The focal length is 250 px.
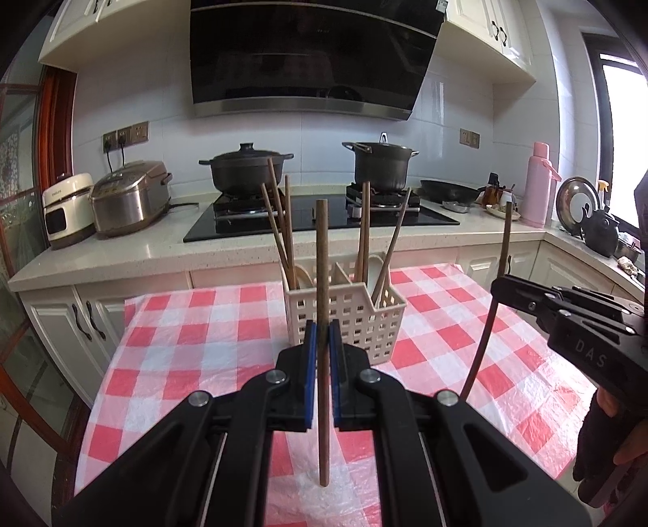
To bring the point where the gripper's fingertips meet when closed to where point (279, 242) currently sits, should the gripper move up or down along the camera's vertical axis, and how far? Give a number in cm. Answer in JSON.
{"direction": "up", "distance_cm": 6.5}

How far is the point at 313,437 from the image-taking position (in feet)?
0.775

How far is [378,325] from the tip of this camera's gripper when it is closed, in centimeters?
18.7

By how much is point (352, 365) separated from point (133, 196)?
783mm

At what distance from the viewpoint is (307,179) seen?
1.049 m

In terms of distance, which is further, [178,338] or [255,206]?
[255,206]

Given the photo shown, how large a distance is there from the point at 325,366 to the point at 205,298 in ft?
1.479

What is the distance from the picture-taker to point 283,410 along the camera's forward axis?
0.069 metres

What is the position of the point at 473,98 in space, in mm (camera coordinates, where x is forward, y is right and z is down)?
(1023, 890, -994)

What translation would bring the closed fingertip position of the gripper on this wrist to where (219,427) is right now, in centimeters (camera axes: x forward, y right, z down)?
(-6.7, -3.3, 1.7)

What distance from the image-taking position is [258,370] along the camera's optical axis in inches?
12.88

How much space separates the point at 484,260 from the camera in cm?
74.6

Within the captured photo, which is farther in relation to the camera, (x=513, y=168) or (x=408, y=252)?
(x=513, y=168)

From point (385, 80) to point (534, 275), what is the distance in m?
1.113

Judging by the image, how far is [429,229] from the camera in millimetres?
637

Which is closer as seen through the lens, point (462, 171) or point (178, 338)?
point (178, 338)

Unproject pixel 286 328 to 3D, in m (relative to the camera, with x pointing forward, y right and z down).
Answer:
(0.419, -0.062, 0.105)

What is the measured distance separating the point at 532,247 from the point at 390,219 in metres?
0.747

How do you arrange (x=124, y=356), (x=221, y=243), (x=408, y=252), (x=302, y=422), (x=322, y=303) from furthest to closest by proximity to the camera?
(x=408, y=252) > (x=221, y=243) > (x=124, y=356) > (x=322, y=303) > (x=302, y=422)

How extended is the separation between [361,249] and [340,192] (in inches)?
31.27

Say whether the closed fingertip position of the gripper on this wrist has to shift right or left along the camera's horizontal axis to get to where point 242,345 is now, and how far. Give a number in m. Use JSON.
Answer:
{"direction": "left", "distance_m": 0.128}

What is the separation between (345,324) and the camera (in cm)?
28.7

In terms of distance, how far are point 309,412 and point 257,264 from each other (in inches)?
18.80

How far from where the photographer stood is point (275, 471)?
194mm

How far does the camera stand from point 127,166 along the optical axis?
1.980 feet

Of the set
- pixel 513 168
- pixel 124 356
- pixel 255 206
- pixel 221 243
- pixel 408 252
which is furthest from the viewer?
pixel 513 168

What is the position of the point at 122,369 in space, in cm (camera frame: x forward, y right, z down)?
(28.5, -32.8, 16.7)
